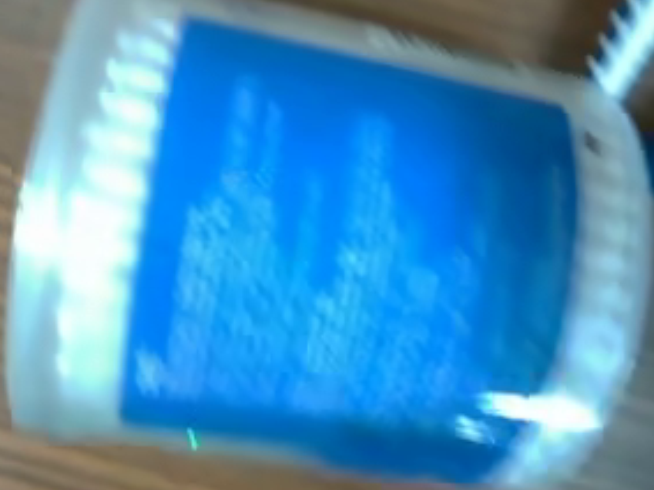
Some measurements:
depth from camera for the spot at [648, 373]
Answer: 20.0 centimetres from the camera.
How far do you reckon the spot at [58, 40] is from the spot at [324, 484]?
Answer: About 14.1 centimetres.
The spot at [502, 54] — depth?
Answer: Its depth is about 15.9 centimetres.
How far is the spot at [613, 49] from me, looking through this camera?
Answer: The spot at [613, 49] sits about 15.0 centimetres away.
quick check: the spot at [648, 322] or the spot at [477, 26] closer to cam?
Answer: The closer one is the spot at [477, 26].
